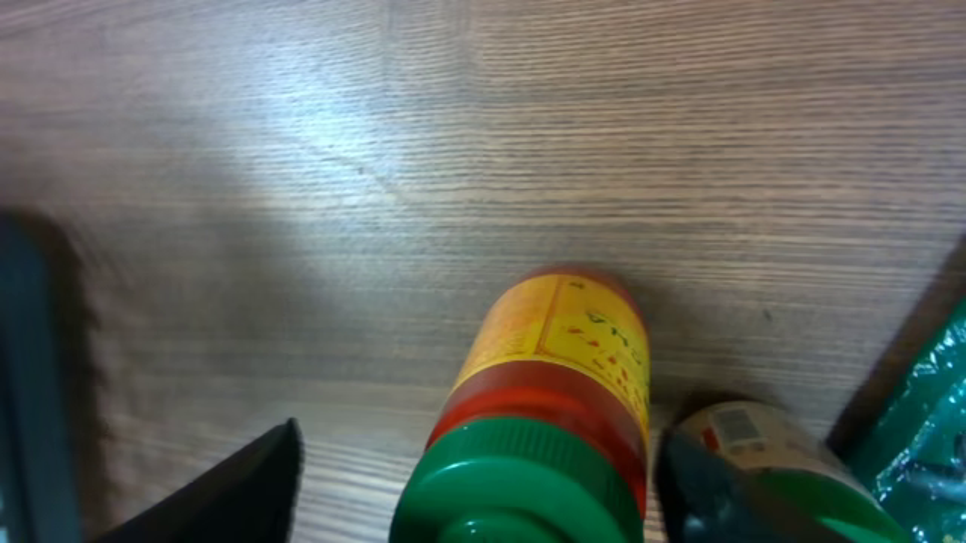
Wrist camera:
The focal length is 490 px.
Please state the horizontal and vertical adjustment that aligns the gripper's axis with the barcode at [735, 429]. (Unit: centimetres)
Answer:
right by 9.6, then down by 5.9
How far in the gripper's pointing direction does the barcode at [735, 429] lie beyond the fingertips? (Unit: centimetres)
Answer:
7.0
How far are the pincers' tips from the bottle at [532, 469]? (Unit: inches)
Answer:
0.6
